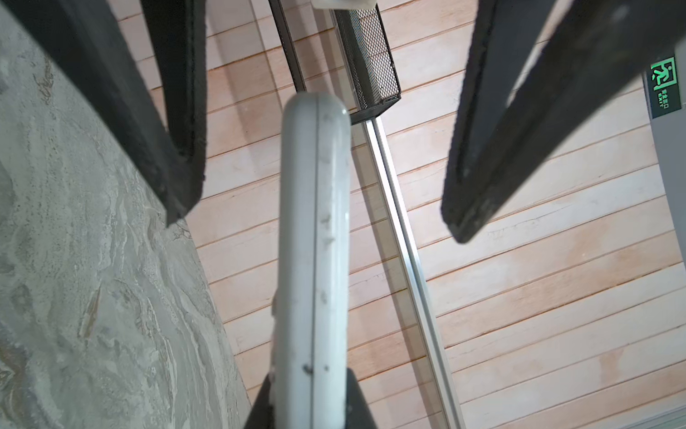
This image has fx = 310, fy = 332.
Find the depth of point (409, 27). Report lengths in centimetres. 59.4 cm from the camera.
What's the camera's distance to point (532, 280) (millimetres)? Roughly 688 mm from the viewpoint.
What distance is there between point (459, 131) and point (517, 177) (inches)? About 1.0 in, straight-line.
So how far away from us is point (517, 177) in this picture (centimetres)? Roughly 6.7 cm from the viewpoint.
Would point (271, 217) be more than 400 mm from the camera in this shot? Yes
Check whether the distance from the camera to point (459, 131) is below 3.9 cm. No
